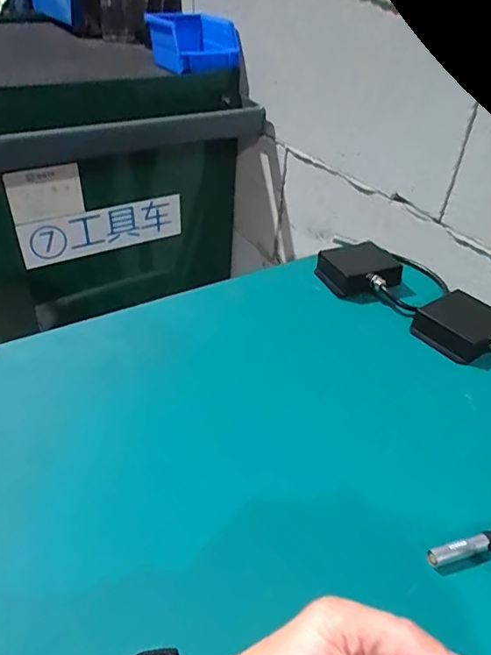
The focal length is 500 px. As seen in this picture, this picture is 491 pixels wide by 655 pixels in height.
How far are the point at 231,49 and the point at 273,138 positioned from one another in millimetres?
147

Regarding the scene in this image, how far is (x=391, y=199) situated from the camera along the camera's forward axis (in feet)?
2.026

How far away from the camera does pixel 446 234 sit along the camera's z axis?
0.562 m

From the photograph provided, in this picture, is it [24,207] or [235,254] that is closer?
[24,207]

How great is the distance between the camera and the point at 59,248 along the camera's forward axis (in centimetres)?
78.1

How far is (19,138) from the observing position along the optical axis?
61.5 centimetres

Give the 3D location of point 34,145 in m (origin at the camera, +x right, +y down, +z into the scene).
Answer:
(-0.268, -0.230, 0.637)

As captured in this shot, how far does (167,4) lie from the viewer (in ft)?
2.930

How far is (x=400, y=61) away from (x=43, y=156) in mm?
453

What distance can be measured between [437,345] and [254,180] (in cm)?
49.8

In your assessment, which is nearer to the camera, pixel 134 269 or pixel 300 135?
pixel 300 135

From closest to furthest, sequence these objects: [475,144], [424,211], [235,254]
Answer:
[475,144] < [424,211] < [235,254]

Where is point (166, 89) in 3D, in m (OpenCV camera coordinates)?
(-0.118, -0.354, 0.751)

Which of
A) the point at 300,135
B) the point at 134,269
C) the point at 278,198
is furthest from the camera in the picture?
the point at 134,269

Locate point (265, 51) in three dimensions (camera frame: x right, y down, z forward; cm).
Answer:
(2.8, -40.0, 73.4)

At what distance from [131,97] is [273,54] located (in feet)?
0.701

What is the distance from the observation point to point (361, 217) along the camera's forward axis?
0.657 meters

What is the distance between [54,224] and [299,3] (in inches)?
18.03

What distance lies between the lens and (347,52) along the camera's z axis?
1.999 ft

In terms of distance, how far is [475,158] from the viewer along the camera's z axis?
0.511 meters

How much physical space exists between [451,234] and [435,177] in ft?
0.213

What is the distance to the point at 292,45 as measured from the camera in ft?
2.250

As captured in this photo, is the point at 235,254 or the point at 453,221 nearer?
the point at 453,221
